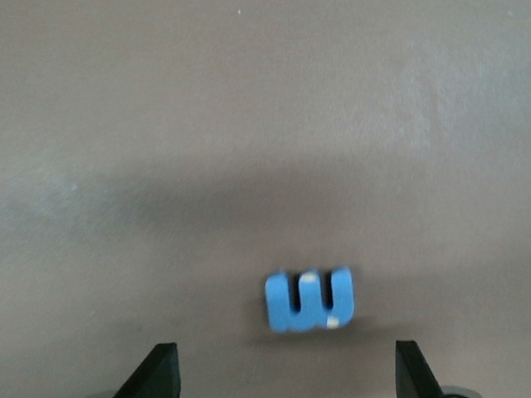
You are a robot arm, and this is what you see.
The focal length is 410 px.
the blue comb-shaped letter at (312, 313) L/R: right
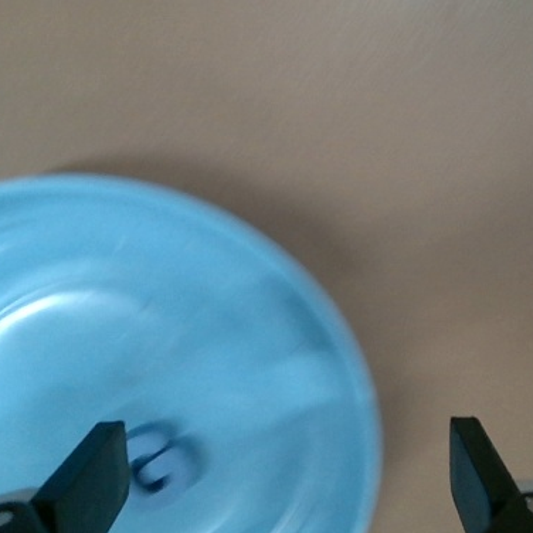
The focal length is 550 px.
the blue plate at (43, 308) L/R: left
